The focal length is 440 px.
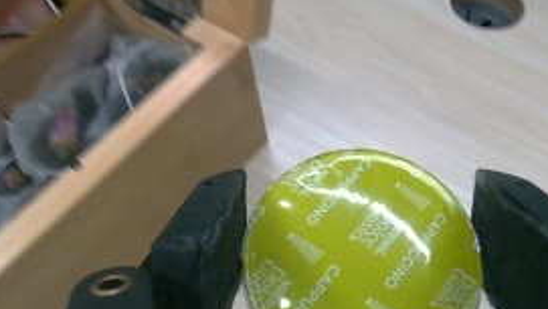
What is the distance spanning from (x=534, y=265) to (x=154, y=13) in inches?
7.33

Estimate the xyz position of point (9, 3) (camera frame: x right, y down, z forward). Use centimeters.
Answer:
(-13.9, -8.0, 25.0)

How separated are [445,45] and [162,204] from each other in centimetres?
19.8

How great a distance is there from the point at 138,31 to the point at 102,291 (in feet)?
0.563

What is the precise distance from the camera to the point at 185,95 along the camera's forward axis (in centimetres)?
17.3

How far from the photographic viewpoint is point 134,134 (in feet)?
0.545

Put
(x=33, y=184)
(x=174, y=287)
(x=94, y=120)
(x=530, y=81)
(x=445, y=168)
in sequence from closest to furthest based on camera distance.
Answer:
(x=174, y=287), (x=33, y=184), (x=94, y=120), (x=445, y=168), (x=530, y=81)

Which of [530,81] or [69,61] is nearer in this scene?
[69,61]

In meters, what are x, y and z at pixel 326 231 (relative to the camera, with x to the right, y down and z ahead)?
(0.010, 0.014, 0.081)

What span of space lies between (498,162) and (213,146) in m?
0.150

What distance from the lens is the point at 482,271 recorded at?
8.6 centimetres

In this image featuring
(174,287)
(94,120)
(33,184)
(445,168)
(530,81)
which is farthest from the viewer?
(530,81)

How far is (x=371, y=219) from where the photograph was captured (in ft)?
0.266

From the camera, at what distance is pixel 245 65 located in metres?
0.194

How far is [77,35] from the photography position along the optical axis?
213mm

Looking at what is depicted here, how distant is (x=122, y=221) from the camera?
0.590 ft

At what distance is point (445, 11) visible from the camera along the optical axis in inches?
11.43

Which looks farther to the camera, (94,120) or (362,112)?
(362,112)

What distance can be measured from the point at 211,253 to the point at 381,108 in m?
0.202

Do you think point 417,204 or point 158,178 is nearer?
point 417,204

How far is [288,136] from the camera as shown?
9.80 inches

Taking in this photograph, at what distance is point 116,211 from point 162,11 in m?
0.092

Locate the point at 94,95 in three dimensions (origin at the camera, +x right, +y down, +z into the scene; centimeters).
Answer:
(-7.7, -2.5, 19.9)
